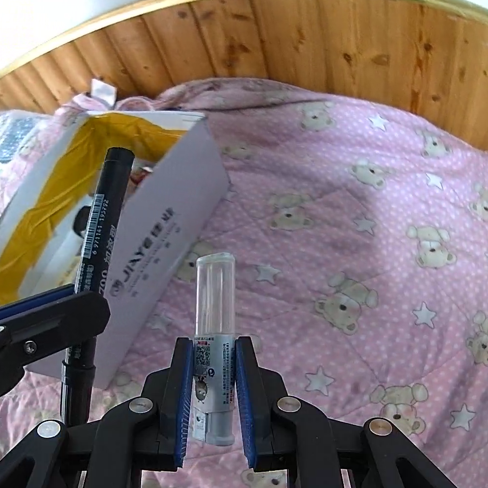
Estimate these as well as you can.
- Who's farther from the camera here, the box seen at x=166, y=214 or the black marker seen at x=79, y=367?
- the box
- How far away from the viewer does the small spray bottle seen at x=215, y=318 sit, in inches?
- 4.8 in
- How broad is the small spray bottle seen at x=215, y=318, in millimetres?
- 15 mm
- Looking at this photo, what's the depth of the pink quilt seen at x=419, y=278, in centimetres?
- 26.7 cm
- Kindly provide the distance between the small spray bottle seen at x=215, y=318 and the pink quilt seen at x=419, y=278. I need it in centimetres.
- 26.5 cm
